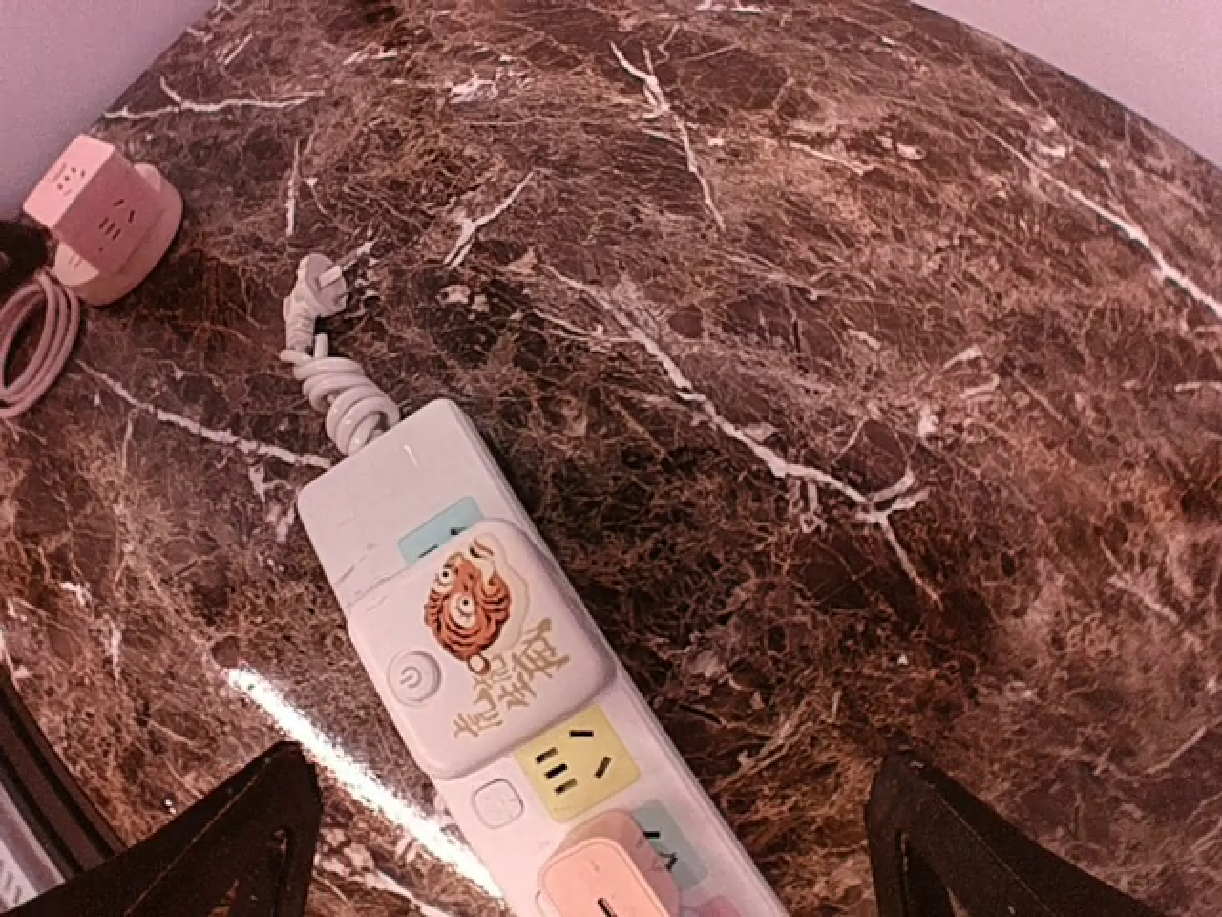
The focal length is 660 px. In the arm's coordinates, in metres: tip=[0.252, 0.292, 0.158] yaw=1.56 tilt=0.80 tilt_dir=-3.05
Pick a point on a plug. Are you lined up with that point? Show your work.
Plug: pixel (604, 874)
Going straight down, the gripper lands at: (634, 739)
Error right in the picture: about -0.007 m
Error up in the picture: about -0.035 m
Picture right, in the arm's axes = (cos(yaw), sin(yaw)) = (cos(1.56), sin(1.56)) = (0.011, 1.000)
Picture up, in the arm's axes = (-sin(yaw), cos(yaw)) = (-1.000, 0.011)
Move = error right * picture right + error up * picture up = -0.007 * (0.011, 1.000) + (-0.035) * (-1.000, 0.011) = (0.035, -0.007) m
Goal = tip + move = (0.252, 0.292) + (0.035, -0.007) = (0.287, 0.285) m
Distance to move = sqrt(0.035^2 + (-0.007)^2) = 0.036 m
Lined up (within 0.02 m)? 0.036 >= 0.02, so no
